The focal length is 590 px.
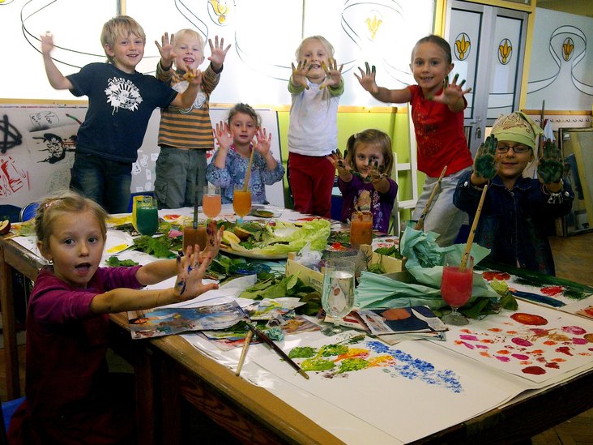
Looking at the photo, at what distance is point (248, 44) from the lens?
462 centimetres

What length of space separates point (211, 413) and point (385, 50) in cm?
492

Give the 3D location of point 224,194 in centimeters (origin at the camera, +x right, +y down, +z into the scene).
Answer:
(-42, -16, 345)

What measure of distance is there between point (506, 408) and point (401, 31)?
5082mm

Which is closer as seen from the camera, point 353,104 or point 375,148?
point 375,148

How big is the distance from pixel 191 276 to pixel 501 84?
19.7ft

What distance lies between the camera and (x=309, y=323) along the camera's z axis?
4.86 feet

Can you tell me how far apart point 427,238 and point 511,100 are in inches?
217

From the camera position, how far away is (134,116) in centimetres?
351

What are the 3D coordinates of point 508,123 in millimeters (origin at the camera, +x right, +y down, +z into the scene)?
(825, -385, 2292)

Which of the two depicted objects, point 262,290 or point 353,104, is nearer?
point 262,290

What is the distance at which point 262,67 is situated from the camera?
15.6ft

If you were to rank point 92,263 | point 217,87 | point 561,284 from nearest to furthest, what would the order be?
point 92,263, point 561,284, point 217,87

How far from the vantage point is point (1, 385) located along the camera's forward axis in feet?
9.13

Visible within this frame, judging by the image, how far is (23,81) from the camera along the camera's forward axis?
357cm

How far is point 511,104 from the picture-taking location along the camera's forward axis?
671 cm

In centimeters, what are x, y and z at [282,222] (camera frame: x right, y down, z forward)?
(-6, 0, 259)

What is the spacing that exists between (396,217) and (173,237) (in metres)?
2.70

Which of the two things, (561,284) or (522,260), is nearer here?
(561,284)

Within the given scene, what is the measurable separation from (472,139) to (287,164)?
2483 millimetres

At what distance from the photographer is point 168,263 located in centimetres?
156

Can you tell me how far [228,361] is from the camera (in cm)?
125

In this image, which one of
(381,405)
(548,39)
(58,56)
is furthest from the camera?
(548,39)
